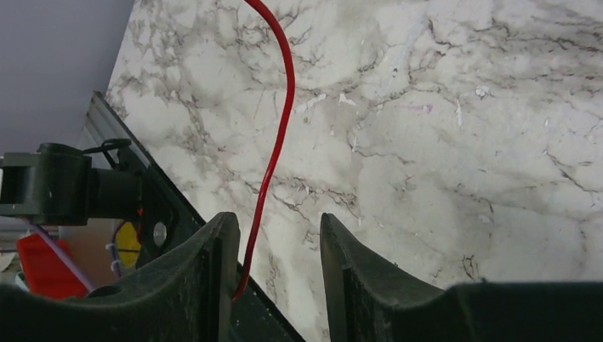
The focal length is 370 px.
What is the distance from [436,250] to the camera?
0.739 ft

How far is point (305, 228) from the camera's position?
295 millimetres

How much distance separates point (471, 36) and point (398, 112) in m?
0.063

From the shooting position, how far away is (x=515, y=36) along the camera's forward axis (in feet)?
0.688

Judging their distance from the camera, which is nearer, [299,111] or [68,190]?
[299,111]

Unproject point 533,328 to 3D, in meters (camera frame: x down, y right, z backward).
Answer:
(0.014, 0.020, -0.032)

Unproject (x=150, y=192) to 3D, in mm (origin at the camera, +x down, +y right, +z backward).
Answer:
(27, -190, -460)

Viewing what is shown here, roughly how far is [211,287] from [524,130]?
186mm

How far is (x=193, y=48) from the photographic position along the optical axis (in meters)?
0.445

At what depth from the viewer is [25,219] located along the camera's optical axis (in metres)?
0.392

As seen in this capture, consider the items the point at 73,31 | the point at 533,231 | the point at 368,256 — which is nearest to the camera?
the point at 368,256

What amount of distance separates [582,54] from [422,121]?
0.087 m

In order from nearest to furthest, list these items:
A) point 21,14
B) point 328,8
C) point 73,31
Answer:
point 328,8, point 21,14, point 73,31

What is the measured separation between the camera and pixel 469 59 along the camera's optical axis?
225 mm

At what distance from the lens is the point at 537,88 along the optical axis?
20.0cm

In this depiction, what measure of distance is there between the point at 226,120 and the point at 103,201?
189 millimetres

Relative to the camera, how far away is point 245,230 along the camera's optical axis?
34.3 centimetres

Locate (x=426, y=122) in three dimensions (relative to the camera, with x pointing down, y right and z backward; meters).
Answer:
(-0.031, 0.080, -0.239)

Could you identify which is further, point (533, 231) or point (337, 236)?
point (533, 231)

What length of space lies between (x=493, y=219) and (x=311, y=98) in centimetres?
16.6

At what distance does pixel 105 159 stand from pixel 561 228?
558 mm

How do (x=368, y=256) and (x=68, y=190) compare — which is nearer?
(x=368, y=256)

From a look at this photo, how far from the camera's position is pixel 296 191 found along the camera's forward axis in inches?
12.10
